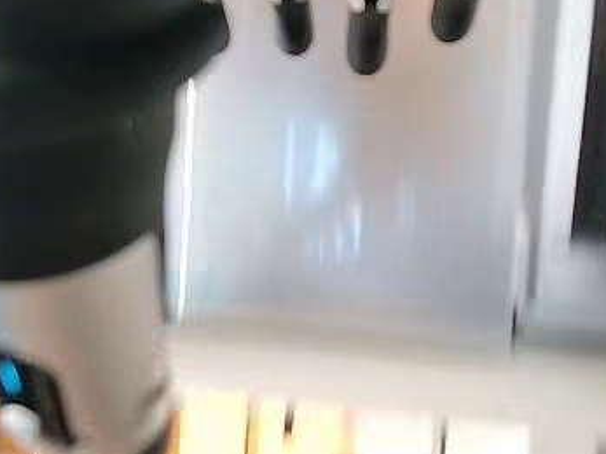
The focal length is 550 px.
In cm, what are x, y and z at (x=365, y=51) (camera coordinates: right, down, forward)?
(2.2, -6.3, 19.2)

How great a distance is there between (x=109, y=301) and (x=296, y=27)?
5.35 inches

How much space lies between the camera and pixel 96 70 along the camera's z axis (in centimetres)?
5.3

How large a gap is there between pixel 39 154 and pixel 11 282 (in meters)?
0.021

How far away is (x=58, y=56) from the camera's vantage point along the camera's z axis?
5.1 cm

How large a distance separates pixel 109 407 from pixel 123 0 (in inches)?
2.99

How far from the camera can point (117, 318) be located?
8.5 cm

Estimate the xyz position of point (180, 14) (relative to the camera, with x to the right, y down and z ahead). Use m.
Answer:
(-0.013, -0.023, 0.058)

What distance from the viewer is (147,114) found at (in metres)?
0.062

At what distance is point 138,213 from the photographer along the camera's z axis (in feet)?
0.241

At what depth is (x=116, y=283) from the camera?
0.079 metres

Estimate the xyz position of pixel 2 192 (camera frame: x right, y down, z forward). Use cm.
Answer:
(-3.4, -0.4, 6.1)

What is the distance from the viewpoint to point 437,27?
18.3cm

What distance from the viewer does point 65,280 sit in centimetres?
7.3

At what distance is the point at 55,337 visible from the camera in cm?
8.2

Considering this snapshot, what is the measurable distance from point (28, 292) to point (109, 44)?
3.7 centimetres
